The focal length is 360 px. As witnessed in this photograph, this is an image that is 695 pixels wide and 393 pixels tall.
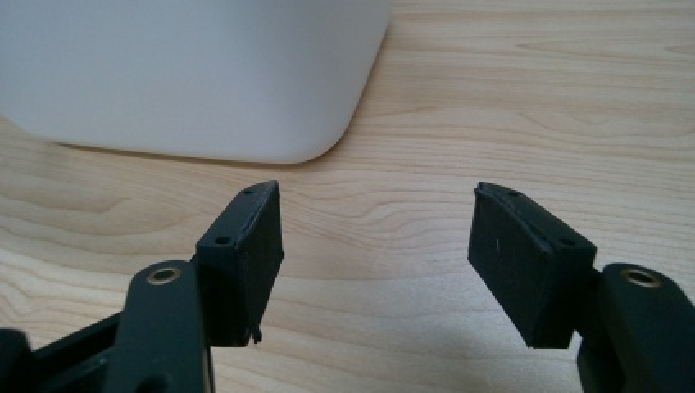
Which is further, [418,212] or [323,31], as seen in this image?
[418,212]

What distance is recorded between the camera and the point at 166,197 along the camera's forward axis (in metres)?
0.21

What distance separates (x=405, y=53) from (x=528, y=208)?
0.19 metres

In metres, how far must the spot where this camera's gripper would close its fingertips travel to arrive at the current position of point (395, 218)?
0.06

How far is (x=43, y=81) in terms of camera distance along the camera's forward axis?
0.17m

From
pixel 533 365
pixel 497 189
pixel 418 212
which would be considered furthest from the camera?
pixel 418 212

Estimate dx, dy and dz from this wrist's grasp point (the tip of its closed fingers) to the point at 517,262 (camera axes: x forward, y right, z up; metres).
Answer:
(-0.031, 0.030, -0.007)

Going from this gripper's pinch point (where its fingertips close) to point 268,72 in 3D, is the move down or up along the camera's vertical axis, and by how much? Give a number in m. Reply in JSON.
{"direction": "up", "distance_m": 0.057}

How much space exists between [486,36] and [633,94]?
9.3 cm

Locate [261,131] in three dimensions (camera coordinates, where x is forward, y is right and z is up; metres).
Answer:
(0.168, -0.040, 0.031)

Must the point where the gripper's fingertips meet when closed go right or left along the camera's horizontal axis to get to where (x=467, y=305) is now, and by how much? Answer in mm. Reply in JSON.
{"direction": "right", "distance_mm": 39}

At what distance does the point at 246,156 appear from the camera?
18.9 centimetres

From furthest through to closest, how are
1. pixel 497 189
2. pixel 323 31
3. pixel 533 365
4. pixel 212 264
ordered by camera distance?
pixel 323 31 > pixel 533 365 > pixel 497 189 > pixel 212 264

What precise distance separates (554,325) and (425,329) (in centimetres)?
6.8

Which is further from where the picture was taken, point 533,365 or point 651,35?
point 651,35

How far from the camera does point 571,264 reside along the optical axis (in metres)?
0.07

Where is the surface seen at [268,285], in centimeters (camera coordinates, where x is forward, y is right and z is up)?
(9.0, -2.0, -2.2)

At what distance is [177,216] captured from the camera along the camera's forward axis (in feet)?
0.64

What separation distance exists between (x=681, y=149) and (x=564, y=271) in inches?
5.72

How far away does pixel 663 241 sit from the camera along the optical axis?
0.14 meters

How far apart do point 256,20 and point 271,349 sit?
0.410 feet

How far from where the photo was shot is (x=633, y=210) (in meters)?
0.15

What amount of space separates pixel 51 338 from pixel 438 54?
26.5cm

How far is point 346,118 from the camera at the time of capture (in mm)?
185

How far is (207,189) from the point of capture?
0.20 meters

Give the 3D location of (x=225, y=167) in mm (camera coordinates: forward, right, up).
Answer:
(210, -71, 18)

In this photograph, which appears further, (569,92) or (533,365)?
(569,92)
